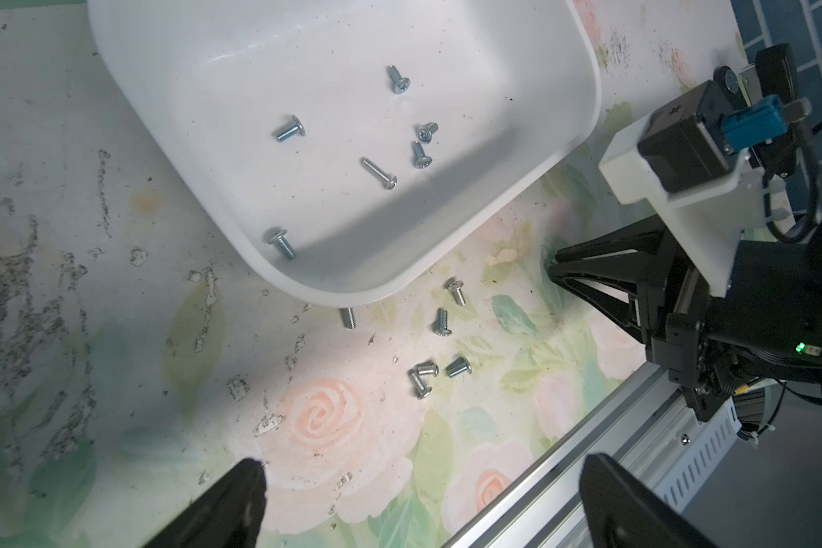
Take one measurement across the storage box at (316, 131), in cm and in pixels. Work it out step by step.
Real span ≈ 23.1 cm
Edge pixels: (148, 131), (591, 131)
Span in the image = 591 − 148 = 443 px
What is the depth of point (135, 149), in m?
0.166
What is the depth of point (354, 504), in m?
0.198
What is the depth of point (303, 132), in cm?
19.6
